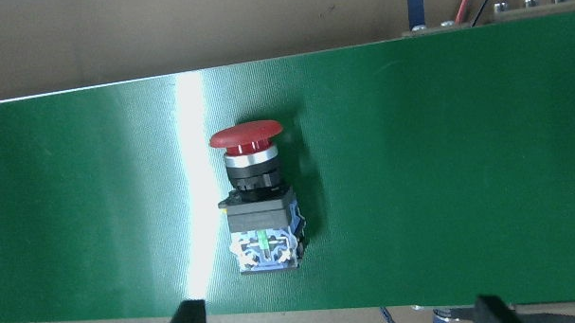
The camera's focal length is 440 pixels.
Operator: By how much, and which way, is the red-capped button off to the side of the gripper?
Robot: The sideways correction needed to align the end effector with the red-capped button is 1.6 in left.
